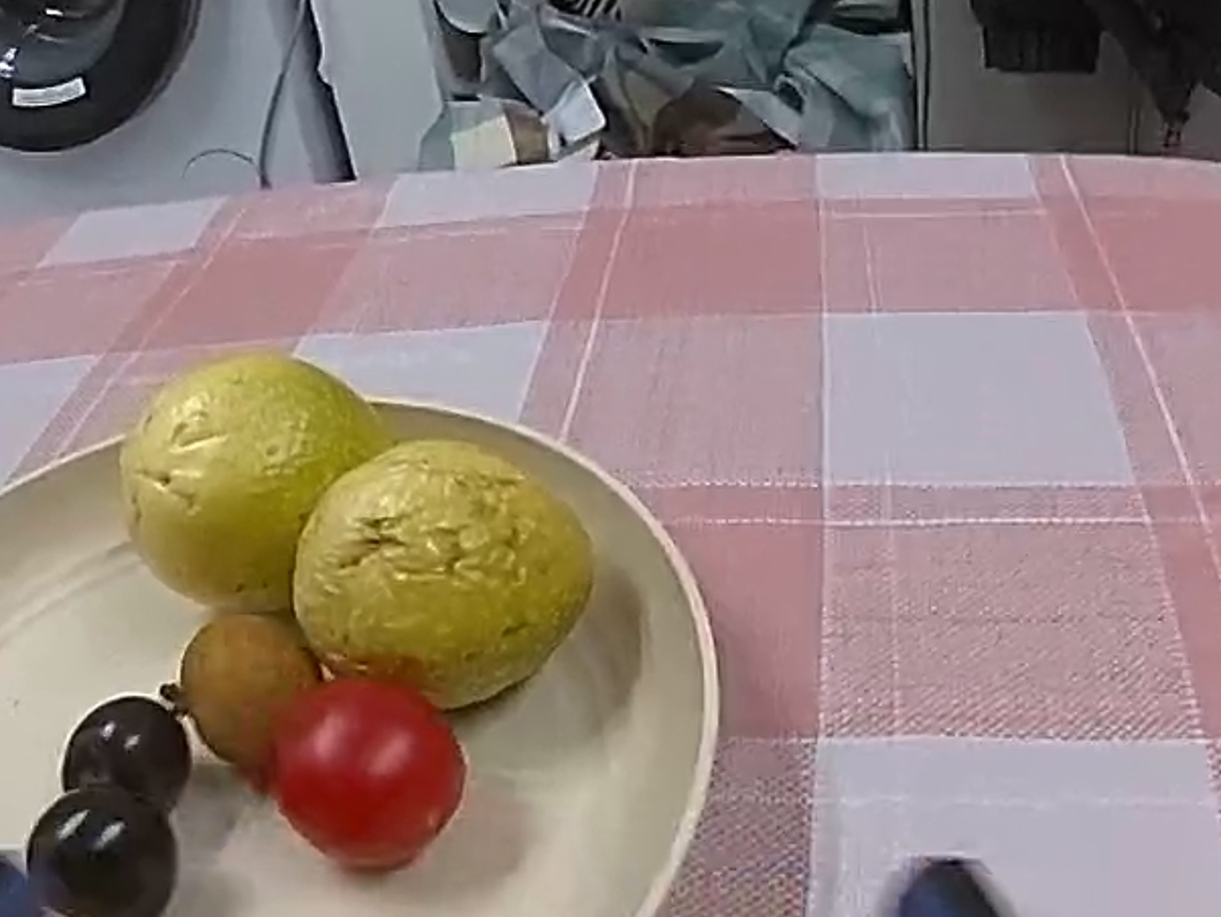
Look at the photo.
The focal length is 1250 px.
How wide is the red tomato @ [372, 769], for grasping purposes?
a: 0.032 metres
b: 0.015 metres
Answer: a
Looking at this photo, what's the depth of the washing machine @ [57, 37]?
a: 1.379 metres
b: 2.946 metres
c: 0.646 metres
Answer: a
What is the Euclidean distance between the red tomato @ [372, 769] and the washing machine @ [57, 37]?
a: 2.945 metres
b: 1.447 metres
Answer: b
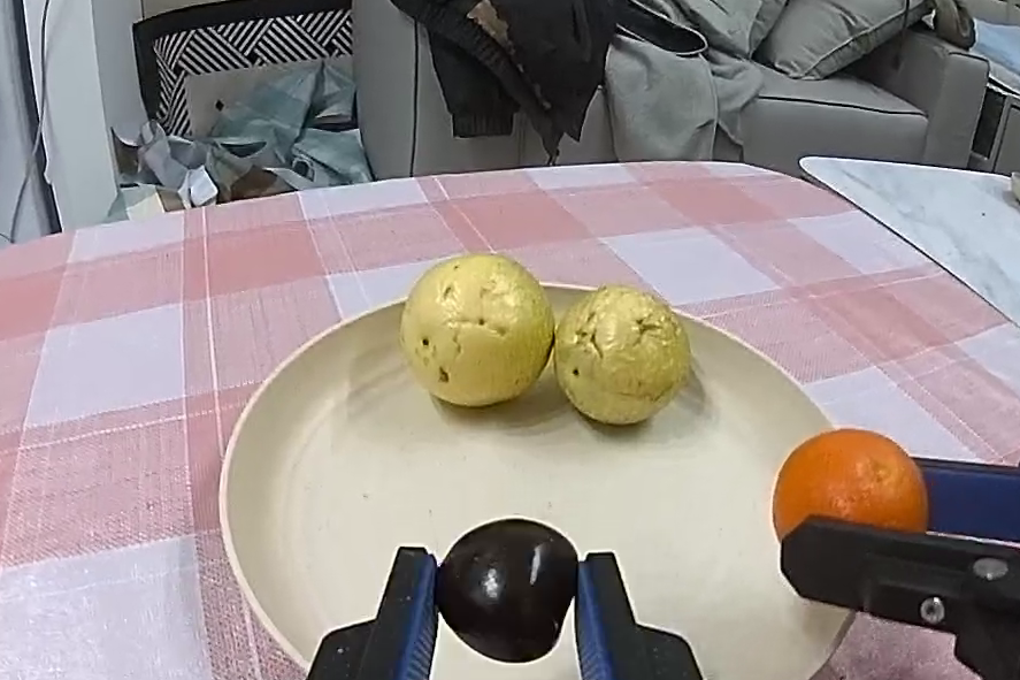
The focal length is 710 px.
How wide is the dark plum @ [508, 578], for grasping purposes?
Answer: 0.023 metres
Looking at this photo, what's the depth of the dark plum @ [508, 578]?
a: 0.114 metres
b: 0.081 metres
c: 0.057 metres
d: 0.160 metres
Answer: a
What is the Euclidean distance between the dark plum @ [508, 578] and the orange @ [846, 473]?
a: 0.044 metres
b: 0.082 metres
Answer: b
